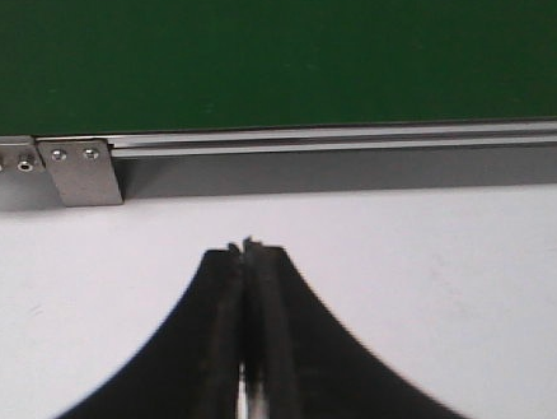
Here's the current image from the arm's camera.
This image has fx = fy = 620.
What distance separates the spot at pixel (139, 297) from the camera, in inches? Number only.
13.3
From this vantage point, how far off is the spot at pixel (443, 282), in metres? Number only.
0.356
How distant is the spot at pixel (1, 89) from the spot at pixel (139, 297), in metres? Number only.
0.130
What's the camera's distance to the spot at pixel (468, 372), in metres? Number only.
0.336
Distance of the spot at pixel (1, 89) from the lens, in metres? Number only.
0.305
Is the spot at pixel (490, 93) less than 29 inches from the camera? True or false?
True
